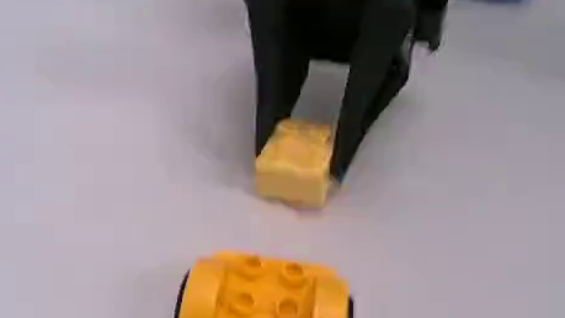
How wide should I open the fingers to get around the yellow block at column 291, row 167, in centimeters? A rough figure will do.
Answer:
Probably around 3 cm.
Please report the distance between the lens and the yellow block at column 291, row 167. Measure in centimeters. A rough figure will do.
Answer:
Depth: 22 cm.
